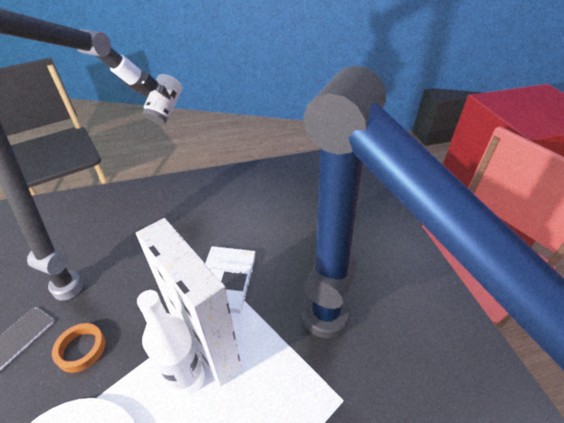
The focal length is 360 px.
Question: which of the box at (193, 298) and the jar at (159, 102) does the camera see from farther away
A: the box B: the jar
Answer: B: the jar

Question: The bottle at (170, 347) and the box at (193, 298): distance?
A: 29mm B: 125mm C: 60mm D: 260mm
Answer: B: 125mm

Question: Which is nearest the camera out of the point at (97, 402) and the bottle at (170, 347)?
A: the point at (97, 402) B: the bottle at (170, 347)
Answer: B: the bottle at (170, 347)

Question: Along the viewing direction, how far away is the point at (39, 311)?
A: 190mm B: 860mm C: 1829mm D: 404mm
Answer: B: 860mm

Question: hey which is further back, the point at (149, 100) or the point at (453, 221)
A: the point at (149, 100) B: the point at (453, 221)
Answer: A: the point at (149, 100)

Question: From the camera's point of view, is the point at (83, 420) more than 380mm away?
A: Yes B: No
Answer: A: Yes

Question: The point at (97, 402) to the point at (149, 100), how far?
A: 757mm B: 1175mm
Answer: A: 757mm

Question: What is the distance between the jar at (159, 102) and the point at (39, 311), measured point to point?
A: 615mm B: 2201mm C: 1164mm
Answer: A: 615mm

